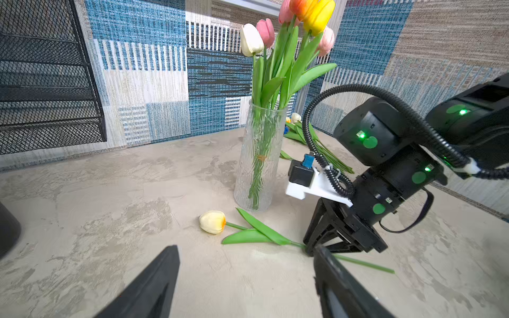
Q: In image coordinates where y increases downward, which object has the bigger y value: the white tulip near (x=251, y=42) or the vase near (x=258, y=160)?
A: The vase.
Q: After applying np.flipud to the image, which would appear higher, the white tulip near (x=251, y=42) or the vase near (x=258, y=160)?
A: The vase.
